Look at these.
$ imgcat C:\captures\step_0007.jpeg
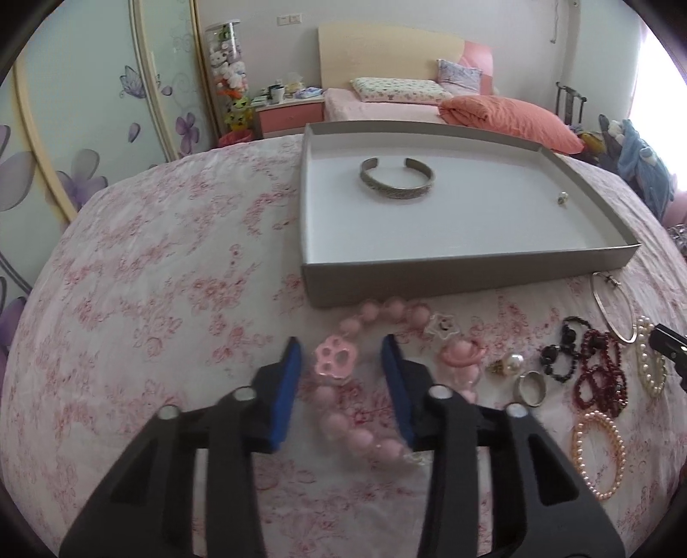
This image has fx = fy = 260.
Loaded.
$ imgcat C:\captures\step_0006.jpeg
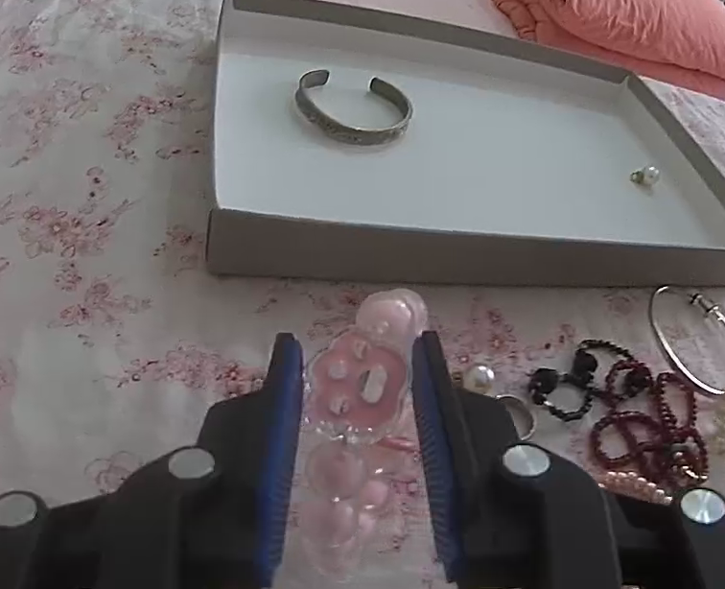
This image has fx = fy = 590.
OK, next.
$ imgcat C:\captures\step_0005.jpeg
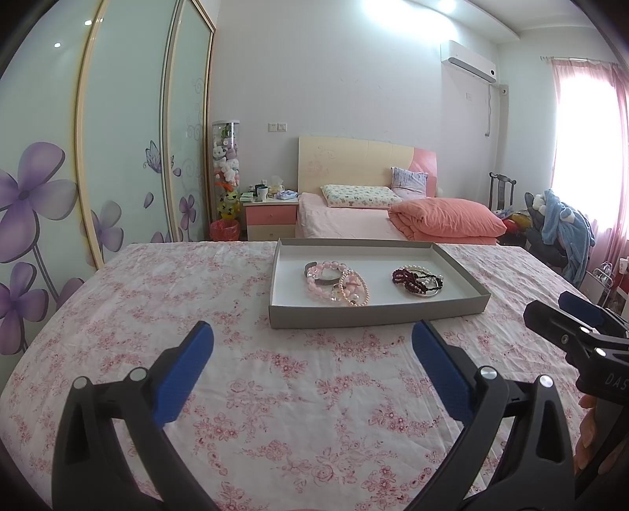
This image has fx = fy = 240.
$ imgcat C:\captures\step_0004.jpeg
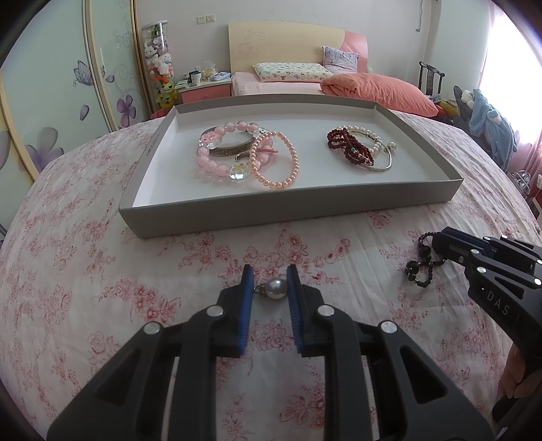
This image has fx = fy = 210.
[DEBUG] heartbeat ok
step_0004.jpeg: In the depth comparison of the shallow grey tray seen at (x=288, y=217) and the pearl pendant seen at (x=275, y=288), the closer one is the pearl pendant.
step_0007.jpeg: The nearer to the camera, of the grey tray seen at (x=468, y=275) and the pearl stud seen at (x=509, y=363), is the pearl stud.
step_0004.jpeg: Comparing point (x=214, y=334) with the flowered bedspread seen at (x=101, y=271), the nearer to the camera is point (x=214, y=334).
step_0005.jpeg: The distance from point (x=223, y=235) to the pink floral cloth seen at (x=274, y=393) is 74.4 in.
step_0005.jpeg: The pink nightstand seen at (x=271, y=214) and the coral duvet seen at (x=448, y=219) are 54.8 in apart.
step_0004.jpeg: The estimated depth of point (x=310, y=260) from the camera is 5.4 in.
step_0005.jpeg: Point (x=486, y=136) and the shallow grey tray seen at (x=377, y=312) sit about 131.0 in from each other.
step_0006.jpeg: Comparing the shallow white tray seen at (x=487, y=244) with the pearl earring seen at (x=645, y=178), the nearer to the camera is the shallow white tray.
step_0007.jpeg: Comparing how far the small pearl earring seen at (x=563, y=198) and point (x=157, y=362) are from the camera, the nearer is point (x=157, y=362).
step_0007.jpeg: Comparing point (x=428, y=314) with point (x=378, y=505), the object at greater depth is point (x=428, y=314).
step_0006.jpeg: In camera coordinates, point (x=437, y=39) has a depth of 14.9 in.
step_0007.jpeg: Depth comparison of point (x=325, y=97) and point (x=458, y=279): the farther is point (x=325, y=97).
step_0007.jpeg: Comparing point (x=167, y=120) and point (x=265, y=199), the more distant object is point (x=167, y=120).
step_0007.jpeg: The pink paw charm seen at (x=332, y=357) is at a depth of 4.6 in.
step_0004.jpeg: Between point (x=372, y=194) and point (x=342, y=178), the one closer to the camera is point (x=372, y=194).
